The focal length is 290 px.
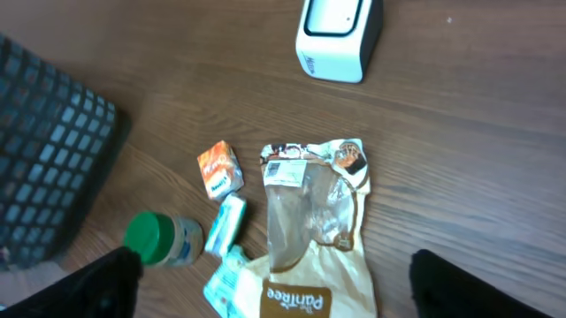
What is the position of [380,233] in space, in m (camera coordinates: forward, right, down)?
(0.311, 0.109, 0.082)

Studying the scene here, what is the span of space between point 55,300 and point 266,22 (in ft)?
1.719

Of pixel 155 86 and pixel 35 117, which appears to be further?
pixel 155 86

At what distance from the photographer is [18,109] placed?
421 millimetres

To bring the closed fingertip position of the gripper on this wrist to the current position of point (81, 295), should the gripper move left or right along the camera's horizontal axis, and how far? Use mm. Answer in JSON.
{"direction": "left", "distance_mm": 47}

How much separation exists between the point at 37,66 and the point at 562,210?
0.673 metres

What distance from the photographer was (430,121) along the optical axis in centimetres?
32.5

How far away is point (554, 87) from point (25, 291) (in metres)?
0.918

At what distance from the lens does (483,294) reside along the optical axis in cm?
6.3

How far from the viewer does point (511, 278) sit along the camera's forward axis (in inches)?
9.85

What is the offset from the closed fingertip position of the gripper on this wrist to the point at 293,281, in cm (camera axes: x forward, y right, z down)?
(18.3, 1.3, 8.5)

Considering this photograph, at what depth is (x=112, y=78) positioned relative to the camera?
705 mm

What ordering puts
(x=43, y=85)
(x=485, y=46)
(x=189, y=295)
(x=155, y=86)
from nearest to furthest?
1. (x=485, y=46)
2. (x=189, y=295)
3. (x=43, y=85)
4. (x=155, y=86)

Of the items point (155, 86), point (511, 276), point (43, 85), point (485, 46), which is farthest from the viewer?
point (155, 86)

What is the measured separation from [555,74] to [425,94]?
0.116 meters

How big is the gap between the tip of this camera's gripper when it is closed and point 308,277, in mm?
207

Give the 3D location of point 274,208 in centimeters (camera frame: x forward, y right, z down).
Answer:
(32.8, -0.7, 5.7)

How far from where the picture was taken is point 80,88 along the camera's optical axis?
1.624ft

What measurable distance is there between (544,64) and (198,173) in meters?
0.455

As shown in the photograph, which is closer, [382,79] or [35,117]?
[382,79]

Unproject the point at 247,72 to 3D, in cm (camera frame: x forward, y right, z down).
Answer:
(48.9, -5.6, -14.5)

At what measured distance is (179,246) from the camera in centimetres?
37.1

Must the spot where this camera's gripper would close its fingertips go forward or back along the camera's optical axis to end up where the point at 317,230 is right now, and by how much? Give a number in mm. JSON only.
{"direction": "forward", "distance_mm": 218}

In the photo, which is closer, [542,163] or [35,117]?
[542,163]

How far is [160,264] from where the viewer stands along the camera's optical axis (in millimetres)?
363

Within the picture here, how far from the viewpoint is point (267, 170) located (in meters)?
0.346

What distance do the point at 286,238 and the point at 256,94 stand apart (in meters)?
0.245
